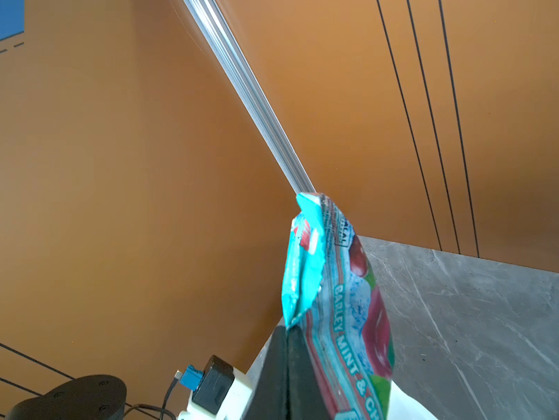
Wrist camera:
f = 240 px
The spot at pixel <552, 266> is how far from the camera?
around 424 mm

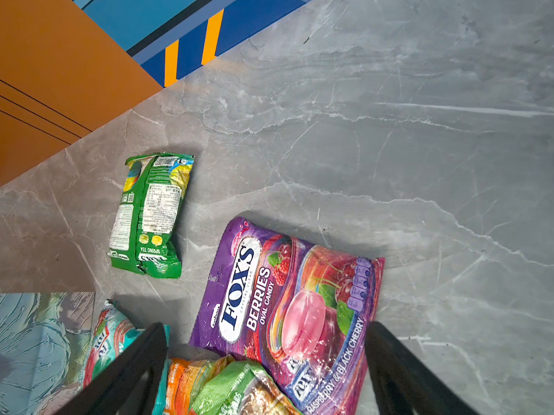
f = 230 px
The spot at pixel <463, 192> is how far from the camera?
around 206 mm

